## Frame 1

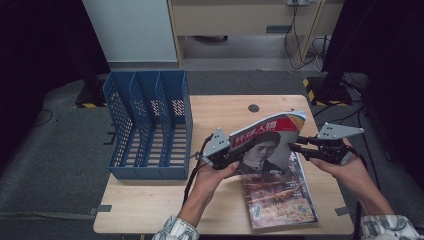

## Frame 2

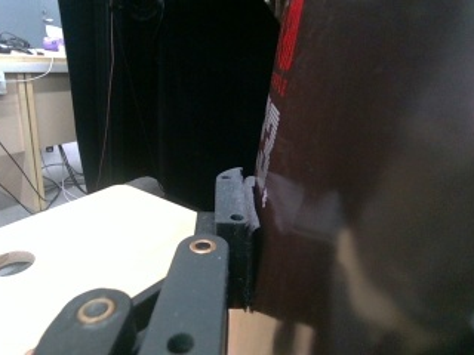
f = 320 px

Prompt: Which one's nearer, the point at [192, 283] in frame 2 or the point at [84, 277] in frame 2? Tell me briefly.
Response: The point at [192, 283] in frame 2.

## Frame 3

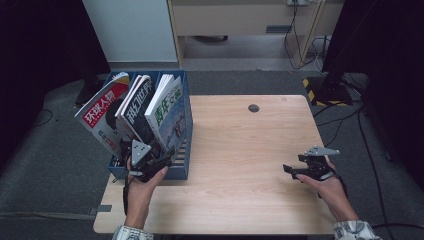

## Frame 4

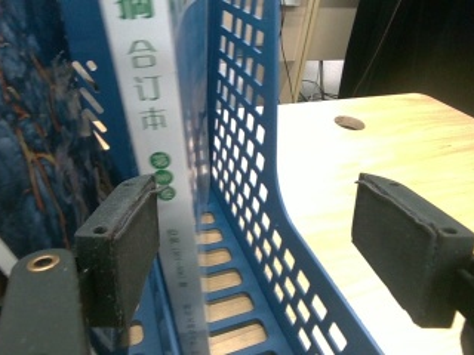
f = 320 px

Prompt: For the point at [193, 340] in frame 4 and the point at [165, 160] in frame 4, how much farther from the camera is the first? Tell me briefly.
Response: Looks like 8.6 centimeters.

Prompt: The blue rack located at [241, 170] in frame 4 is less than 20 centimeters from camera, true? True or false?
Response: false

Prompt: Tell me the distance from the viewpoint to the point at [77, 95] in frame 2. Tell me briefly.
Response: I'd say 126.4 centimeters.

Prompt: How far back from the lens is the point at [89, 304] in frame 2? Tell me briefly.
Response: I'd say 5.9 centimeters.

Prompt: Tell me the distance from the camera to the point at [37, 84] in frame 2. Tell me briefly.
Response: 134.5 centimeters.

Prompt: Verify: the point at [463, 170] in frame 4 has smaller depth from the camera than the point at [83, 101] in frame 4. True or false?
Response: false

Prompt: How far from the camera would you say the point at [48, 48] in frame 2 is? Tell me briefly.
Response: 168.8 centimeters or so.

